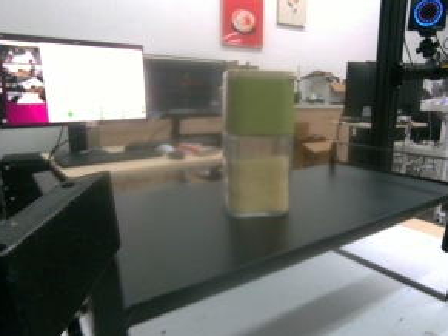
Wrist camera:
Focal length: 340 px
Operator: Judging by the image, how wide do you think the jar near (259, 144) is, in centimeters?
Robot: Probably around 6.0 cm.
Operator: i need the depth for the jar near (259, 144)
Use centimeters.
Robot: Looks like 28.4 cm.
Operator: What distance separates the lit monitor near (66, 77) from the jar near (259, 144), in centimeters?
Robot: Close to 142.1 cm.
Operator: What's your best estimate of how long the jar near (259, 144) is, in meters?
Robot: Around 0.124 m long.
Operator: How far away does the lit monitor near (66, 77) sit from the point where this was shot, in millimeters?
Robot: That's 1414 mm.
